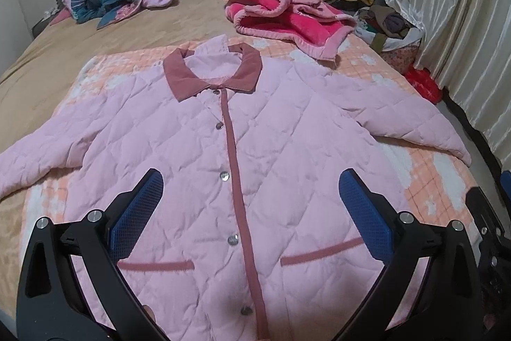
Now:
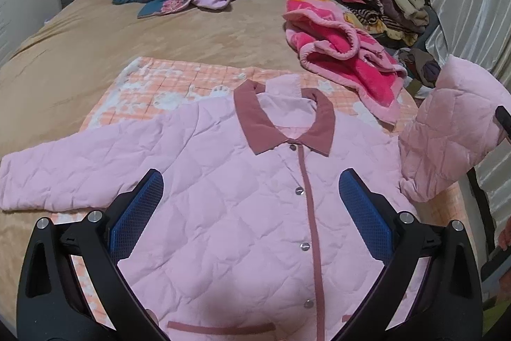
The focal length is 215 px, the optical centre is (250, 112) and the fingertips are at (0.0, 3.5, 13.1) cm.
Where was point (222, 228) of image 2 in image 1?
[147, 165]
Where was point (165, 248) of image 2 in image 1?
[97, 186]
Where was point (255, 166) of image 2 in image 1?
[178, 111]
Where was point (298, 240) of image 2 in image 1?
[214, 168]
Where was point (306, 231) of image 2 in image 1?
[224, 160]
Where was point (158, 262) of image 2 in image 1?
[93, 199]
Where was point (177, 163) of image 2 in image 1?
[114, 120]
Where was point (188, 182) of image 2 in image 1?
[122, 132]
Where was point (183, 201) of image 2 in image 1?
[116, 147]
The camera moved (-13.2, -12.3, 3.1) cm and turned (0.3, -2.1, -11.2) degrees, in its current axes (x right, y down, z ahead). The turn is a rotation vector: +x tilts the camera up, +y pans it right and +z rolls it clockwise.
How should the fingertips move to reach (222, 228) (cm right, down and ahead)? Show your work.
Match in image 1: (147, 165)
Lens distortion: too large to triangulate
Estimated depth ≈ 29.2 cm
Right of the camera ≈ -4.3 cm
Down from the camera ≈ 17.7 cm
From the fingertips = (right, down, depth) − fingertips = (-4.3, 17.7, 29.2) − (0.0, 3.5, 13.1) = (-4.3, 14.2, 16.1) cm
Between the fingers? no
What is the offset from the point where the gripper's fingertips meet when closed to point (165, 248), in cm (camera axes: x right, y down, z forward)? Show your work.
Match in image 1: (97, 186)
Lens distortion: too large to triangulate
Estimated depth ≈ 24.8 cm
Right of the camera ≈ -12.2 cm
Down from the camera ≈ 19.7 cm
From the fingertips = (right, down, depth) − fingertips = (-12.2, 19.7, 24.8) − (0.0, 3.5, 13.1) = (-12.2, 16.2, 11.7) cm
Between the fingers? no
